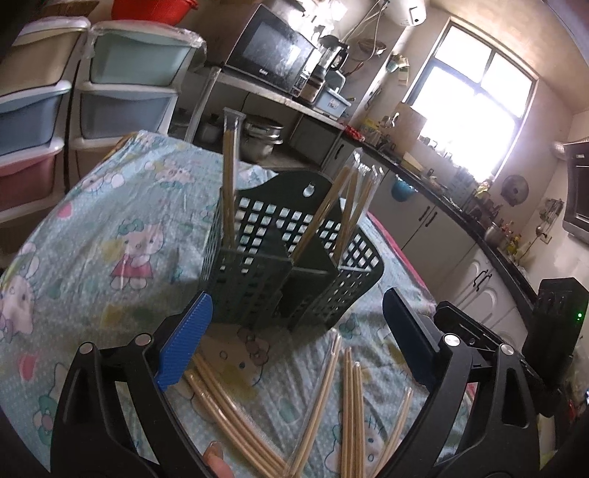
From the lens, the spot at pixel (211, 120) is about 91.0 centimeters away.
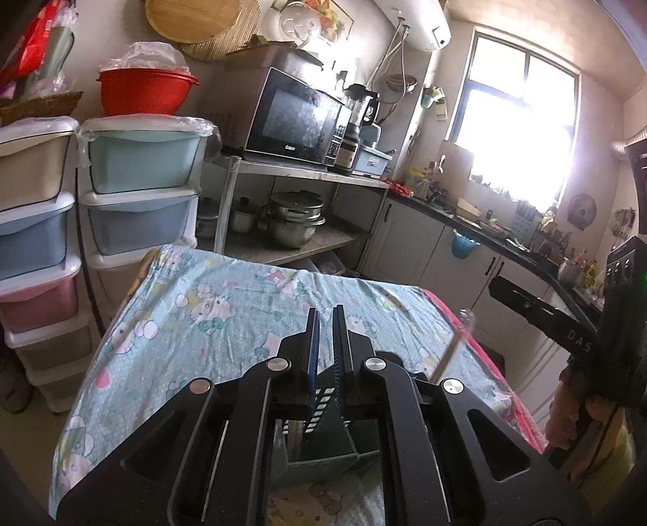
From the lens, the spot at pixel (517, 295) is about 14.5 centimeters away.
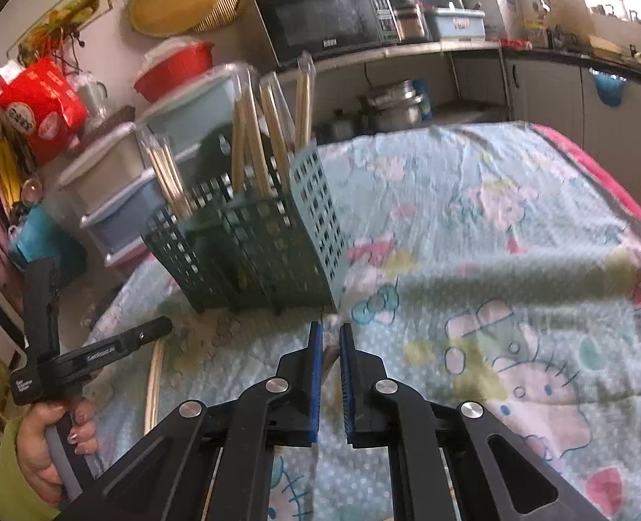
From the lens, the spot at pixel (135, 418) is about 18.9 centimeters away.
